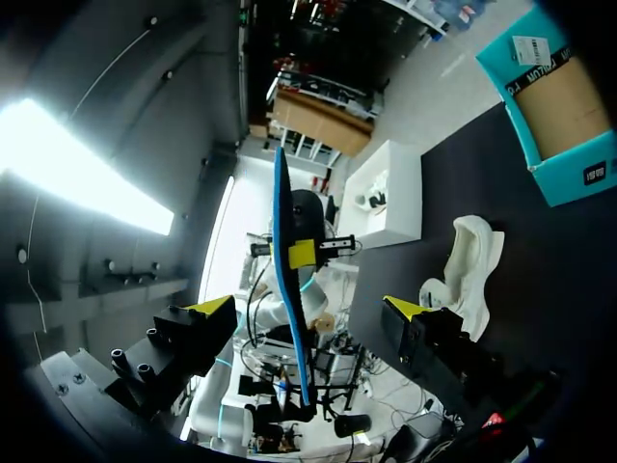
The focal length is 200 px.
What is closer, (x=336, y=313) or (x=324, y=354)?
(x=324, y=354)

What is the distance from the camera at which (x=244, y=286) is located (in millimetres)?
1539

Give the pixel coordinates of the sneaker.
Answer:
(463, 271)

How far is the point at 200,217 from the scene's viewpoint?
4.532m

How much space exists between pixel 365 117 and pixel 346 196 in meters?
2.953

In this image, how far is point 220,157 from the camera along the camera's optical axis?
188.93 inches

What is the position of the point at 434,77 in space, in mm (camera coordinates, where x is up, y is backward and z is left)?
(1699, -1522, -1410)

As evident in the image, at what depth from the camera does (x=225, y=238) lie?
183.42 inches

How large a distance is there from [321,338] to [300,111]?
3.428 m

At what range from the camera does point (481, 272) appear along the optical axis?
262 millimetres

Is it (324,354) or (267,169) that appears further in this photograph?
(267,169)

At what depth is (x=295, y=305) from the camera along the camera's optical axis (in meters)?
0.175

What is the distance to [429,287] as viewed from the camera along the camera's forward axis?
0.304 metres

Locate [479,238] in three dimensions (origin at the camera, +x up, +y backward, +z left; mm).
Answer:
(-20, -271, -303)

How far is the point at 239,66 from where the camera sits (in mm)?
2719

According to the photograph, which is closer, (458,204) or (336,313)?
(458,204)

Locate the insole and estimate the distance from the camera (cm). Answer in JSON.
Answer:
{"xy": [287, 280], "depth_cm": 16.7}

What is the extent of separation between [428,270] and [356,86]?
3.576 m

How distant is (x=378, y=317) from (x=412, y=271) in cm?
21.8
